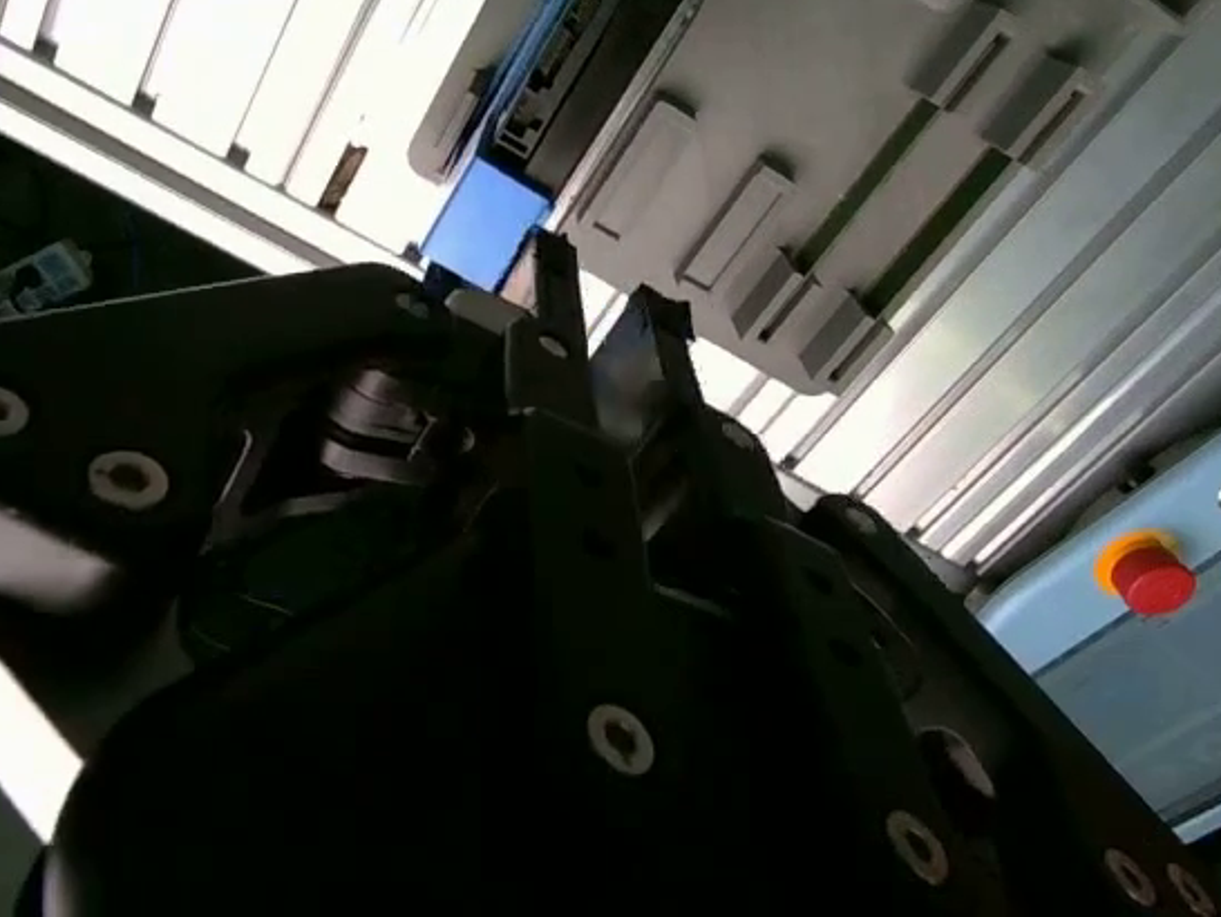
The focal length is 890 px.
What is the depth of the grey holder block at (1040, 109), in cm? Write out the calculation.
Physical span ≈ 2.4 cm
Edges: (1014, 89), (1067, 131)
Span in pixels = √((1067 - 1014)² + (131 - 89)²) = 68 px
Depth = focal length · physical span / span in pixels = 890 · 2.4 / 68 = 31.4 cm
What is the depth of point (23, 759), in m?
0.065
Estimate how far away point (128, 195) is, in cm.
35.8
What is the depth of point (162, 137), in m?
0.348
